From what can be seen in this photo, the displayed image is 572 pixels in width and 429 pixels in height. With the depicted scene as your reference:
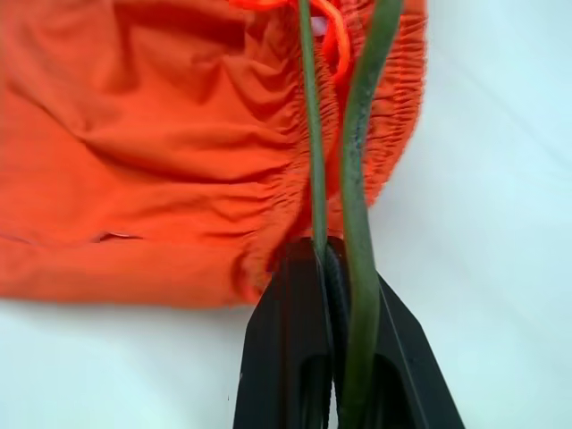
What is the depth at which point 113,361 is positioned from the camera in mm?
135

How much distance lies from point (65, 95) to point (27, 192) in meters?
0.050

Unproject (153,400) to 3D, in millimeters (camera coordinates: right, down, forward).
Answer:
(-49, 71, 133)

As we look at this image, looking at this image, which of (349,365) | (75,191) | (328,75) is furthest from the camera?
(75,191)

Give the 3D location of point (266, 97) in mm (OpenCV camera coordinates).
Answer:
(-6, -45, 136)

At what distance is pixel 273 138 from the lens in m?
0.130

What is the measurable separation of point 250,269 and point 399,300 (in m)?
0.050

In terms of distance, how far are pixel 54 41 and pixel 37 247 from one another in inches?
4.15

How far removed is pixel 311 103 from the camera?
0.344 feet

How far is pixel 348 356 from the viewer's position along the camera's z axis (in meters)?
0.063

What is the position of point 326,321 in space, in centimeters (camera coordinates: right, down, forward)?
(0.8, 1.9, 6.4)

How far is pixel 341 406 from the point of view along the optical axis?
6.2 centimetres

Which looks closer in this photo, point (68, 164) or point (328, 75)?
point (328, 75)

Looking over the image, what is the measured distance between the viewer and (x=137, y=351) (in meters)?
0.135

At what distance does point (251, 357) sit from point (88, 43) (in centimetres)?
18.1

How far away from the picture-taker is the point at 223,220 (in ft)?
0.412

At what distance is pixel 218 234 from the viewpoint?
0.123 meters

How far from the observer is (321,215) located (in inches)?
3.44

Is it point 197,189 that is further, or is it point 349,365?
point 197,189

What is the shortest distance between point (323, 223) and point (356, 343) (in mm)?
32

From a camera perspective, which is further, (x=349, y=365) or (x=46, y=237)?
(x=46, y=237)

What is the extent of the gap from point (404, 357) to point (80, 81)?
0.594 ft

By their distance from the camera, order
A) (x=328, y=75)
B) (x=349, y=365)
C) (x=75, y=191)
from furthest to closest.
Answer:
(x=75, y=191) > (x=328, y=75) > (x=349, y=365)
